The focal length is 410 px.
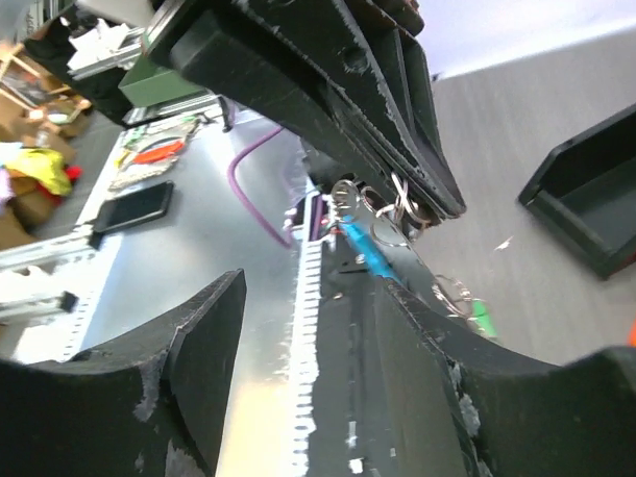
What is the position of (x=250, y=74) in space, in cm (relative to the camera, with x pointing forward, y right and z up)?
(13.1, -2.2, 5.3)

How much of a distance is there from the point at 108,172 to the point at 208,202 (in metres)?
0.310

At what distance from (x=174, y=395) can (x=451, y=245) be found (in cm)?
43.0

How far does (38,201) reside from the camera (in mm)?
2297

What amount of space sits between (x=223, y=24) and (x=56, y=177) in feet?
8.838

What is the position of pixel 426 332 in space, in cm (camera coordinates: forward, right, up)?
(9.0, 2.4, -2.1)

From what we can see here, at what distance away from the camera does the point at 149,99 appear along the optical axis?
0.901 m

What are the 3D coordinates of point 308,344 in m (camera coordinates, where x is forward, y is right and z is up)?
(0.459, -0.011, -0.119)

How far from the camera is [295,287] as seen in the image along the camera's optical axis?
0.508 meters

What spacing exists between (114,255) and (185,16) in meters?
0.626

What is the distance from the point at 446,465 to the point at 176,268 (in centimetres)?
57.0

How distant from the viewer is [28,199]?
7.374ft

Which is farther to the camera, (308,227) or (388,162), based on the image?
(308,227)

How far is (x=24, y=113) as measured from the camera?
2824 mm

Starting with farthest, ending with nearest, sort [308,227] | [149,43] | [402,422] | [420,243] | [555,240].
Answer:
[308,227] > [420,243] > [555,240] > [149,43] > [402,422]

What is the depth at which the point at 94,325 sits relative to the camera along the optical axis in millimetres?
591

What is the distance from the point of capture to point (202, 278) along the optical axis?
56.9 centimetres

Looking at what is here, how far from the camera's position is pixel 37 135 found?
2.598 m

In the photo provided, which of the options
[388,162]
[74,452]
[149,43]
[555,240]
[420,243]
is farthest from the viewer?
[420,243]

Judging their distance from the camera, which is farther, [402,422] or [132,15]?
[132,15]

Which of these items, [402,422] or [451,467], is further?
[402,422]

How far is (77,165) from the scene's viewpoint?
2.572m

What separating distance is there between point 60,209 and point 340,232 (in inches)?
92.77
